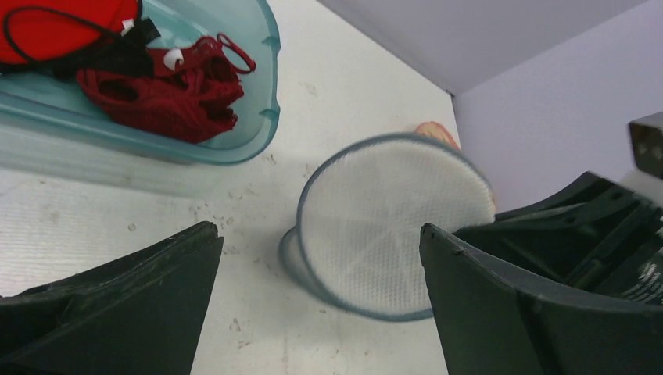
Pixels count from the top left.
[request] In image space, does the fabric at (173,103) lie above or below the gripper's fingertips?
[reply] In the 2D image, the fabric at (173,103) is above the gripper's fingertips.
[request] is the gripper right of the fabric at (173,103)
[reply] yep
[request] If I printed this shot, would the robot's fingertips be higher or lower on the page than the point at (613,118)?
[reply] The robot's fingertips are lower in the shot.
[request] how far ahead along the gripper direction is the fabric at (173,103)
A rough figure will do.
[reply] I'd say 6 inches.
